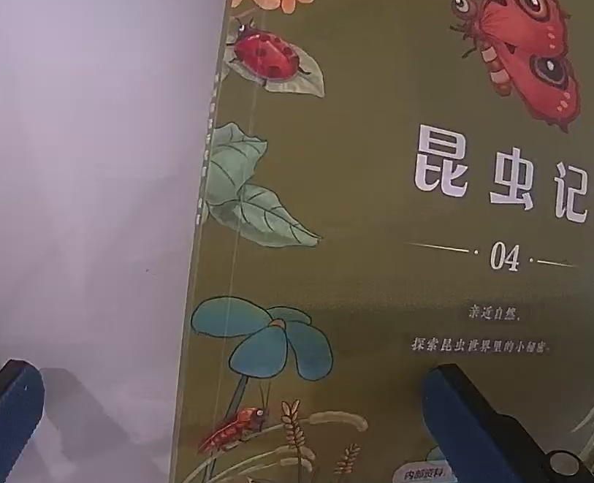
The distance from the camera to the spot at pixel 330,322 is four inches.
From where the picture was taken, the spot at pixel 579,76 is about four inches away.
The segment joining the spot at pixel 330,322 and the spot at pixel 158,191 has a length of two inches.
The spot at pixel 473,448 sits three inches from the camera.
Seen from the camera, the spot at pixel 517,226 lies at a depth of four inches.
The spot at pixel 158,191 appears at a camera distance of four inches.
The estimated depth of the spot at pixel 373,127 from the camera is four inches.
